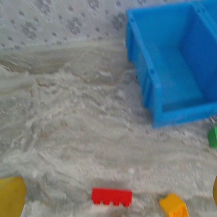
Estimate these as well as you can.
Next: overall length of the red brick at pixel column 112, row 197. Use centimeters. Use a full sentence. In real life, the red brick at pixel column 112, row 197 is about 6.3 cm long.
I'd like the distance from the camera to the red brick at pixel column 112, row 197. Use centimeters. Use a full sentence. Relative to the camera, the red brick at pixel column 112, row 197 sits at a depth of 29.5 cm.
How wide is the red brick at pixel column 112, row 197, so I know how far to open the claw, in centimeters? Use a full sentence. For the red brick at pixel column 112, row 197, the width is 2.2 cm.
